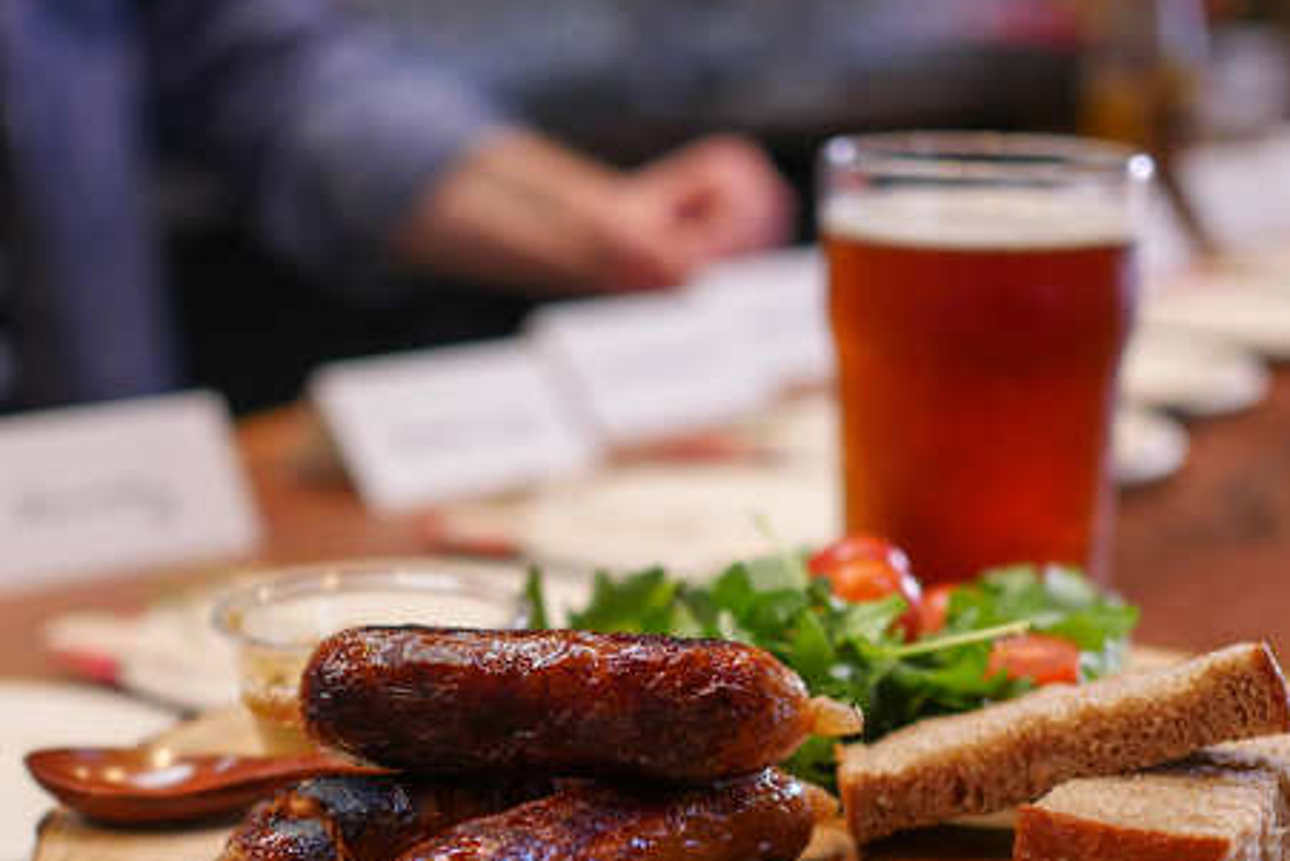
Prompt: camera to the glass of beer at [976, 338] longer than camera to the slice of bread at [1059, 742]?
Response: yes

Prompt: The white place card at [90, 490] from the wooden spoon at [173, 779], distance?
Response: The distance is about 0.362 m.

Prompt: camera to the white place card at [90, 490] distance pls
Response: The white place card at [90, 490] sits about 1.017 m away.

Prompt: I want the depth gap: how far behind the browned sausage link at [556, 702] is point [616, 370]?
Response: Roughly 0.635 m farther from the camera.

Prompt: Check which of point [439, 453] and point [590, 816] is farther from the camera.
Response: Probably point [439, 453].

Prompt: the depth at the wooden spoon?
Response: It's about 0.677 m away.

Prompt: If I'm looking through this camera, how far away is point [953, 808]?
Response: Depth: 0.654 m.

